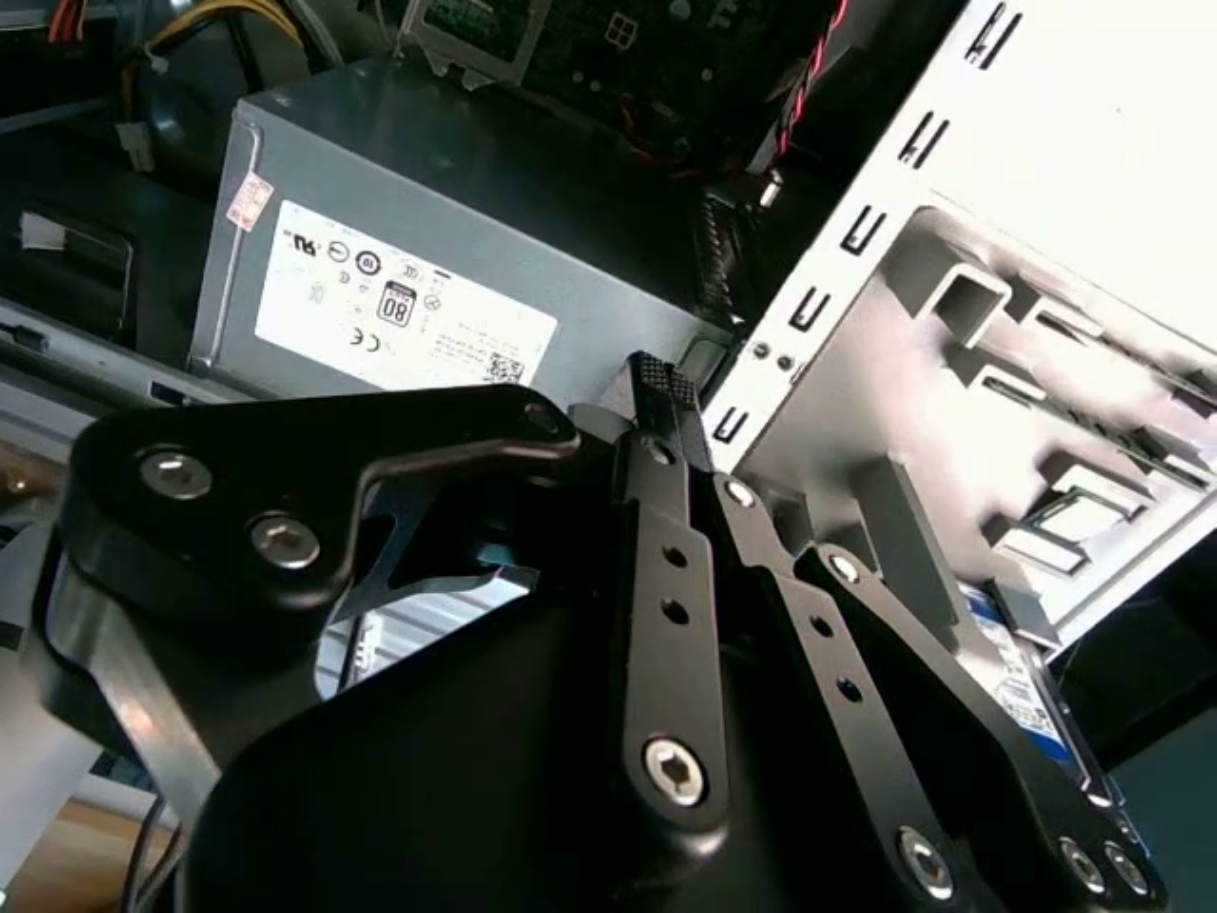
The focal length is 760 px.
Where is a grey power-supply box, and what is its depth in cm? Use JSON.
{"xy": [421, 233], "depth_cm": 19.5}
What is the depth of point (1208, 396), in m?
0.351
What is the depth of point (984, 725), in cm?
9.2
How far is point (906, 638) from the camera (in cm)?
10.5
